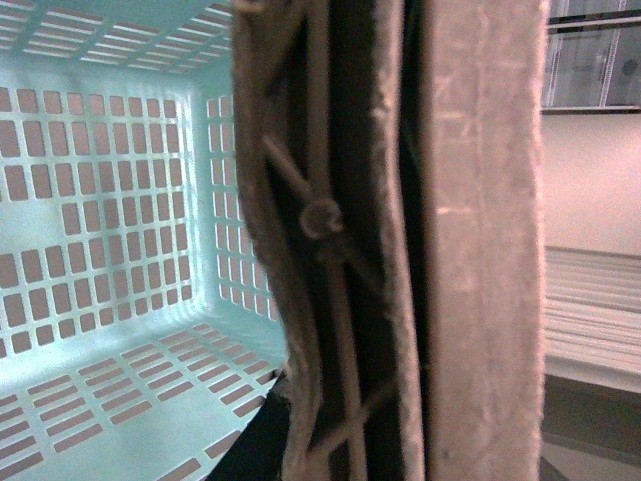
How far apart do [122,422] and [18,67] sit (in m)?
0.225

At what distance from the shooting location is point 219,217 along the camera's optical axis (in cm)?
33.9

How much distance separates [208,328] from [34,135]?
18.7cm

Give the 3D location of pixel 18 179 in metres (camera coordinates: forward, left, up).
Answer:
(0.253, 0.193, 0.042)

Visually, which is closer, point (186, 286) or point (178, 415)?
point (178, 415)

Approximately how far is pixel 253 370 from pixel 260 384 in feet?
0.053

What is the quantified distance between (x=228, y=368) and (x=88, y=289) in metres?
0.120

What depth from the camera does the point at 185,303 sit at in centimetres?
35.2

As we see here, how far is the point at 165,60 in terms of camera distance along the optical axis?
273 mm

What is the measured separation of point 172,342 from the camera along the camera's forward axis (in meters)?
0.322

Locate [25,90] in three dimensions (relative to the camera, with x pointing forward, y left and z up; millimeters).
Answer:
(244, 182, 96)

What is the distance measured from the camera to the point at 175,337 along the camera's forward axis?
328 millimetres

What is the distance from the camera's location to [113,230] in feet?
0.980

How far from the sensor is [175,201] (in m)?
0.329

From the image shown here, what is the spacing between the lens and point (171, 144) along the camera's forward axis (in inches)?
12.52

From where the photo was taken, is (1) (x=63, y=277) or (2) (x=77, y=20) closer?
(2) (x=77, y=20)

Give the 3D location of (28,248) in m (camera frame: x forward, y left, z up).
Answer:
(0.264, 0.195, -0.001)

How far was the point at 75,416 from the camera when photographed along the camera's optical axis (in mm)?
249

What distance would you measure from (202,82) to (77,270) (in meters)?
0.168

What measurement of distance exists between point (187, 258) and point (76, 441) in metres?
0.157
